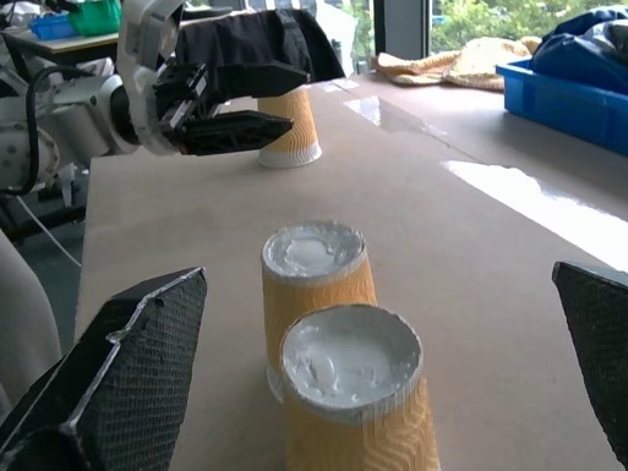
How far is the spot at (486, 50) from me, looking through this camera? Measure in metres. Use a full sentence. The range from the camera to the spot at (486, 50) is 0.727 m.
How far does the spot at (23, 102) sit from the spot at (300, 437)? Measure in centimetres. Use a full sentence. The actual distance between the spot at (300, 437) and the spot at (23, 102) is close to 35.5 cm.
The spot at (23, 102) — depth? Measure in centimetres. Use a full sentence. In camera coordinates, the spot at (23, 102) has a depth of 38.4 cm.
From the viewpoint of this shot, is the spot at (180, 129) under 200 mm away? No.
